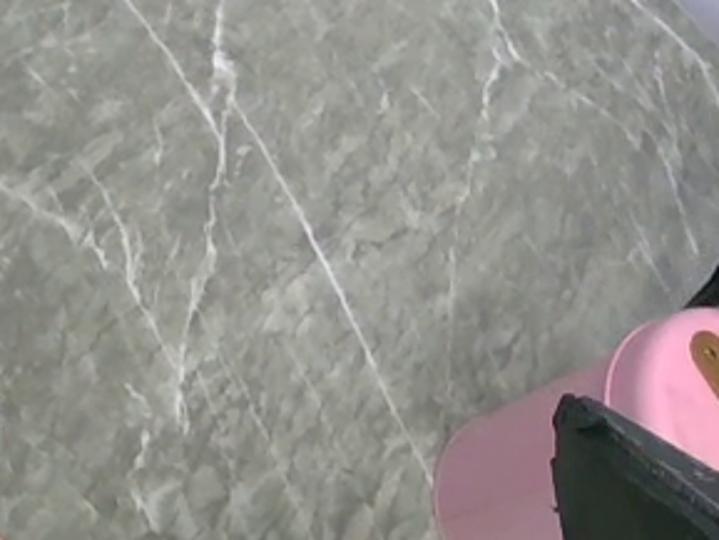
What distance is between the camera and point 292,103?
0.567 metres

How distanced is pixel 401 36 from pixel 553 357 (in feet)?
0.736

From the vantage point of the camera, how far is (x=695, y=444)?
0.374 metres

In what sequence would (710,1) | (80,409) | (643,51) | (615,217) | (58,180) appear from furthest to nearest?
1. (710,1)
2. (643,51)
3. (615,217)
4. (58,180)
5. (80,409)

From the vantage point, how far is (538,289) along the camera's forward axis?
593mm

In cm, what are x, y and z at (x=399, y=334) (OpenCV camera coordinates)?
(2.1, 3.5, 53.4)

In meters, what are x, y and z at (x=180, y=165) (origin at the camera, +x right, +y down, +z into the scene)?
(-0.095, -0.055, 0.516)

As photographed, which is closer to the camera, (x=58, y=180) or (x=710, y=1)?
(x=58, y=180)

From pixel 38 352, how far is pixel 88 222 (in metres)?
0.073

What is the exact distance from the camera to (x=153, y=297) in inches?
18.82

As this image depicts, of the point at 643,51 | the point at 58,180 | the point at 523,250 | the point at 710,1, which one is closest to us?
the point at 58,180

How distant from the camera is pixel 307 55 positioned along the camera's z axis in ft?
1.922

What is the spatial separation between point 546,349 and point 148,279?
23.8 cm

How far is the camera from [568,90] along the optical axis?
678mm

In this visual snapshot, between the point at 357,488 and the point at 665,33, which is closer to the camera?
the point at 357,488

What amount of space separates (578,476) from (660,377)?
25.7 centimetres

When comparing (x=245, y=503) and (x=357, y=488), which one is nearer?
(x=245, y=503)

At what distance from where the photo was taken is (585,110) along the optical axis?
67.8 cm

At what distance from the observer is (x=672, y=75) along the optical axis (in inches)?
29.11

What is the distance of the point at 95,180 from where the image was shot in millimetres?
490

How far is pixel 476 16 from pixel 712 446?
38.0 cm

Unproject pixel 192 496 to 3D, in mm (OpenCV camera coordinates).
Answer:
(-78, 105, 446)

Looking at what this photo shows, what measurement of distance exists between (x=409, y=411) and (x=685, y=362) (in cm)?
16.8
